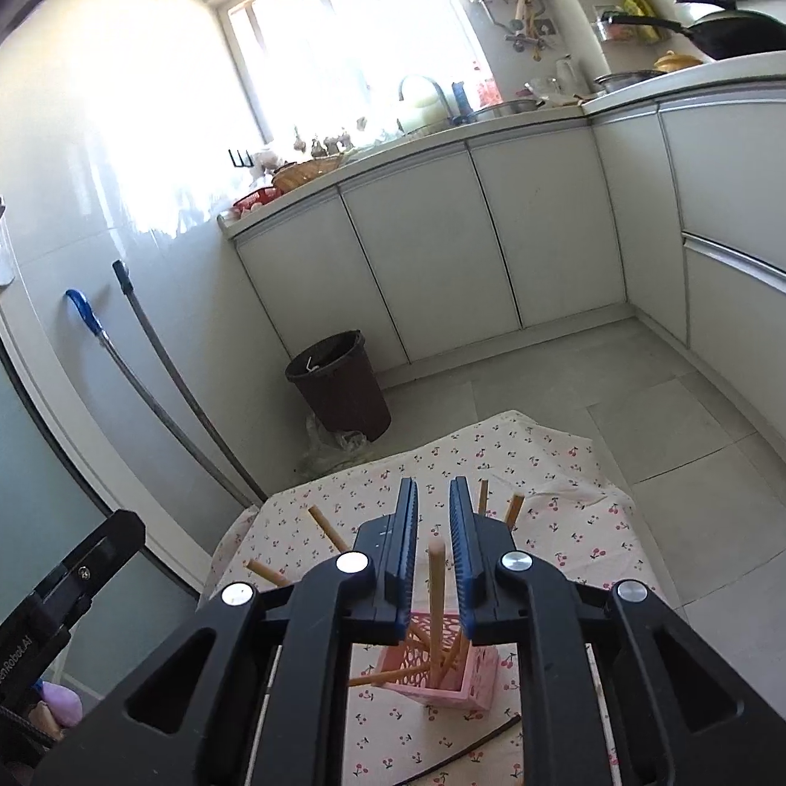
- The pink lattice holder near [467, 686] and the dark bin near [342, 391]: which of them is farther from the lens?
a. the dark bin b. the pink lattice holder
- a. the dark bin
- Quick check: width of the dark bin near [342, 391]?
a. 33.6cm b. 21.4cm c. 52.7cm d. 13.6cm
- b. 21.4cm
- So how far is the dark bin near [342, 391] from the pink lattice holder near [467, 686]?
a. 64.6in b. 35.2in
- b. 35.2in
